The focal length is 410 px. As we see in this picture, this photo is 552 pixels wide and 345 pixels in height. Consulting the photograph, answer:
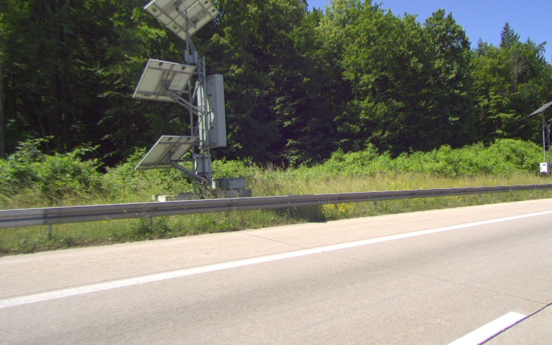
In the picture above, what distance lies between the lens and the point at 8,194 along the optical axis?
37.2 ft

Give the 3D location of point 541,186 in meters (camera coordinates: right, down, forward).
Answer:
(15.20, 0.79, 22.36)

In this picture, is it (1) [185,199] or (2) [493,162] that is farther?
(2) [493,162]

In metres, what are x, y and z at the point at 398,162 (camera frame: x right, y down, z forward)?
(6.81, -0.55, 22.16)

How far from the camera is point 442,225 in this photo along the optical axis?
10.6m

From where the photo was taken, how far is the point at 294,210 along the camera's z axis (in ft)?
40.8

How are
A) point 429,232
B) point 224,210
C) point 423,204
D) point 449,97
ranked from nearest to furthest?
1. point 429,232
2. point 224,210
3. point 423,204
4. point 449,97

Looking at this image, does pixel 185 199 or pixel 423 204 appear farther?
pixel 423 204

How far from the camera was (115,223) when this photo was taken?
30.6 ft

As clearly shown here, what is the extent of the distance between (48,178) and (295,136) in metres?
30.6

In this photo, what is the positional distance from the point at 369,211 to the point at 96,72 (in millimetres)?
25176

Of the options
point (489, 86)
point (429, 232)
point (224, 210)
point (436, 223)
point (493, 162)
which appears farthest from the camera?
point (489, 86)

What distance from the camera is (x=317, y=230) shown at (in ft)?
32.5

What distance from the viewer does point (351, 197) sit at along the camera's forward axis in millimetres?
13085

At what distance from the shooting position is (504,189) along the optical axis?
64.5ft

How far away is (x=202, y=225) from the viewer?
9792 millimetres

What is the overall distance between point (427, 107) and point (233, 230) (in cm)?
3875

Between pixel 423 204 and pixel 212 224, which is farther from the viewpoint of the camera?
pixel 423 204

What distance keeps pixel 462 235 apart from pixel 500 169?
21779mm

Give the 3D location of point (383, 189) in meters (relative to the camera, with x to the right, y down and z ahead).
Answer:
(4.26, 0.67, 15.87)

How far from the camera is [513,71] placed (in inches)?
2752

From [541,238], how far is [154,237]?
8.32 metres

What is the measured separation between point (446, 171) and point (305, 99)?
19.2 m
